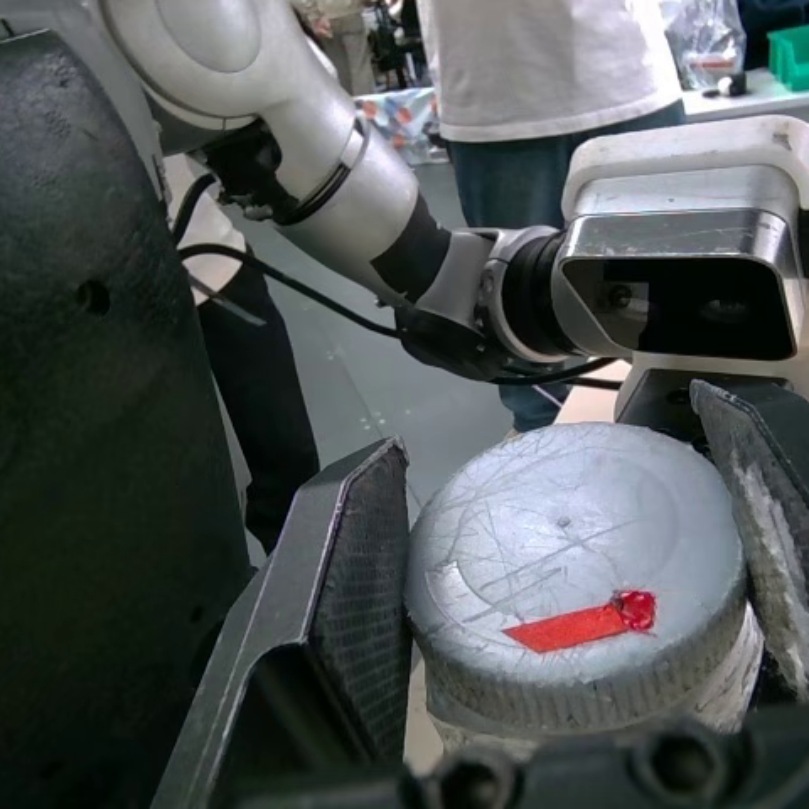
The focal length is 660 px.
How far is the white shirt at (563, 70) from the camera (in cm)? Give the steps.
True span ≈ 39.2 cm
Edges: (433, 70), (675, 70)
Span in pixels = 675 - 433 = 242 px
Distance = focal length × true span / span in pixels = 660 × 39.2 / 242 = 106.9 cm
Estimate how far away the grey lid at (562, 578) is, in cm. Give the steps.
True span ≈ 4.2 cm
Edges: (406, 585), (742, 570)
Span in pixels = √((742 - 406)² + (585 - 570)²) = 336 px
Distance = focal length × true span / span in pixels = 660 × 4.2 / 336 = 8.2 cm
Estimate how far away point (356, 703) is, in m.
0.066
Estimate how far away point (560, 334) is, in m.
0.333
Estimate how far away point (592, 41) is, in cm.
100.3
